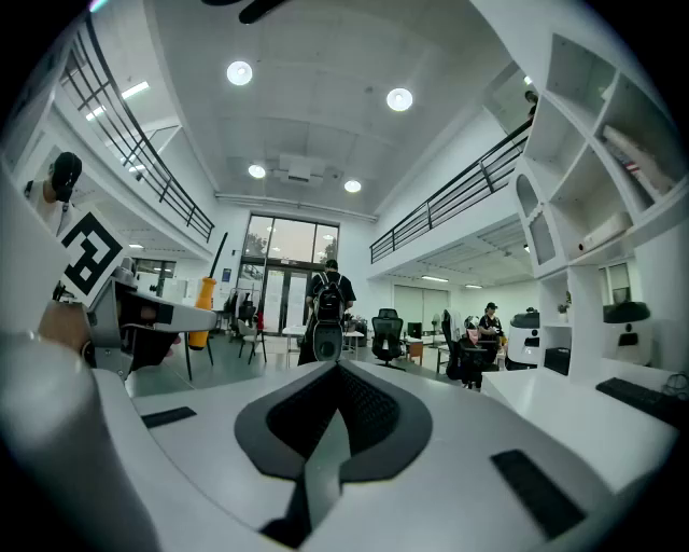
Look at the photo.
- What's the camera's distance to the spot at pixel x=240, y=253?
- 5035 millimeters.
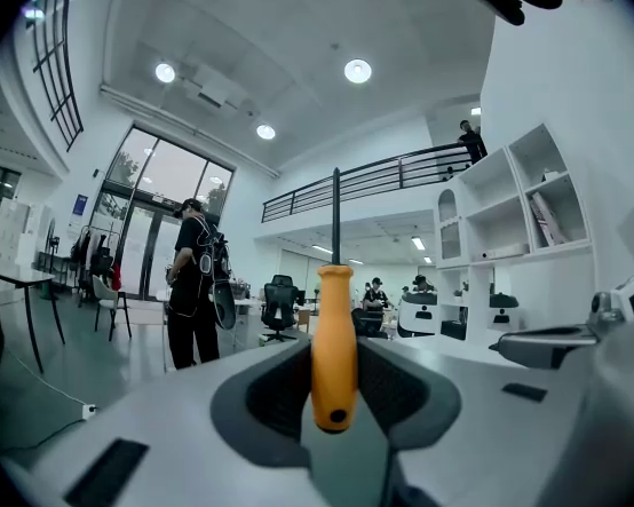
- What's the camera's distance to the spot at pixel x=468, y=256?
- 843 millimeters.
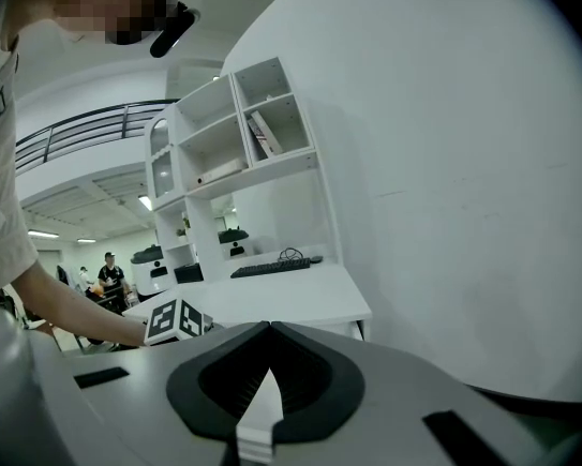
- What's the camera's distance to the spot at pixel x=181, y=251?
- 937 millimeters.
